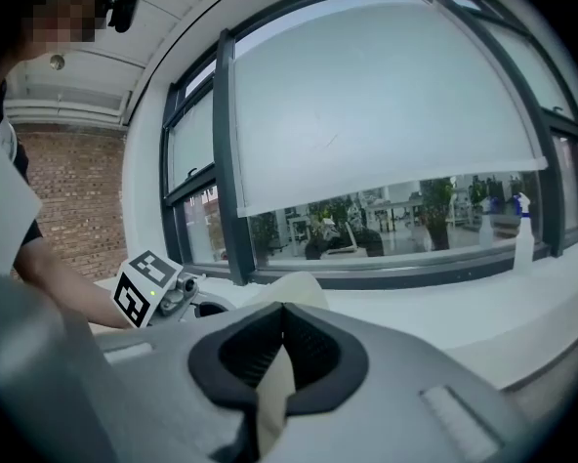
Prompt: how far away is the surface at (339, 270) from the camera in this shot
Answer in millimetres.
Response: 610 mm

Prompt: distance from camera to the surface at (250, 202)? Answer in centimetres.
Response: 77.0 cm

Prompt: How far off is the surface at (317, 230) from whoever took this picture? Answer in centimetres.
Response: 67.8 cm

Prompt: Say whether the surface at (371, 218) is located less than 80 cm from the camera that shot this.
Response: yes

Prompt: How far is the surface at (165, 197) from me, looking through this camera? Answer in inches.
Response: 41.9 in

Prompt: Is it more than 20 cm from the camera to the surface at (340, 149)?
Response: yes

